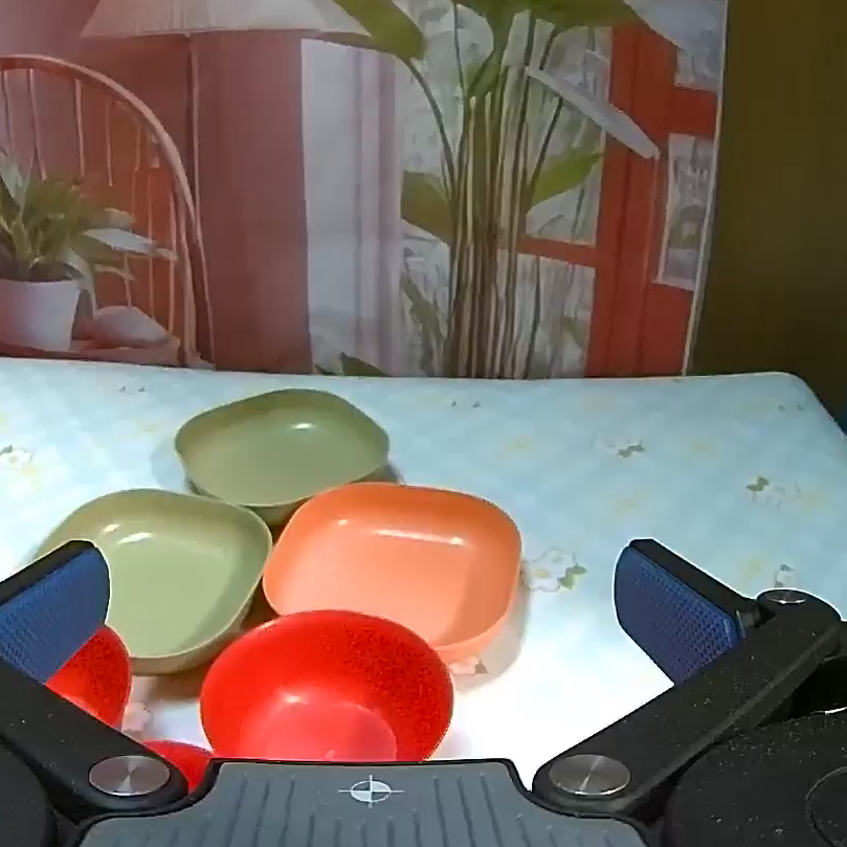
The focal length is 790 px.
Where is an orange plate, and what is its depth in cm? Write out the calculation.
Location: (424, 558)
Edges: (286, 528), (514, 595)
Size in pixels = √((514 − 286)² + (595 − 528)²) = 238 px
Actual size ≈ 14.9 cm
Depth = focal length × actual size ÷ size in pixels = 790 × 14.9 ÷ 238 = 49.5 cm
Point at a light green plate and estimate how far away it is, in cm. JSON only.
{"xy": [185, 558], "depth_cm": 49.9}
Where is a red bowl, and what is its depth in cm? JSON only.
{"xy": [325, 682], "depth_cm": 36.7}
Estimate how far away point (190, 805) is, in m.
0.06
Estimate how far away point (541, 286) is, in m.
0.76
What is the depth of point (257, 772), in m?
0.06
